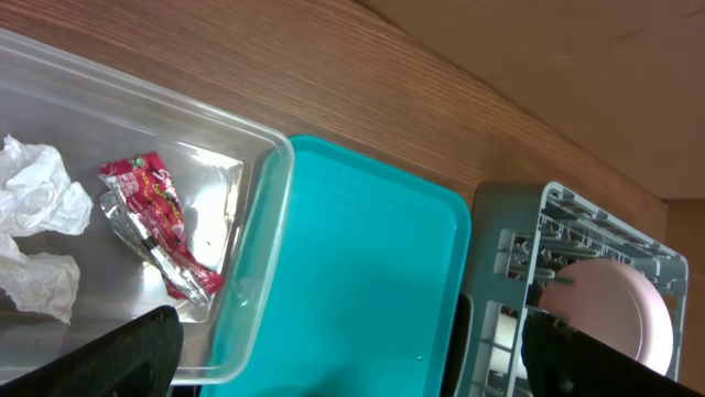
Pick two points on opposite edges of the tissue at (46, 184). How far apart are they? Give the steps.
Real size: about 6.3 cm
Opposite edges: (46, 146), (46, 229)
Size in the image = 229 - 146 = 83 px
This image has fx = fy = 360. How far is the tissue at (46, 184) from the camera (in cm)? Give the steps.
Depth = focal length * real size / size in the image = 360 * 6.3 / 83 = 27.3 cm
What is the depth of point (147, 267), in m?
0.313
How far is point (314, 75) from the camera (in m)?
0.408
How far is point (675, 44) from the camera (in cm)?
37.8
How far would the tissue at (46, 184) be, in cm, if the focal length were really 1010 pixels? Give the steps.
Depth = focal length * real size / size in the image = 1010 * 6.3 / 83 = 76.7 cm
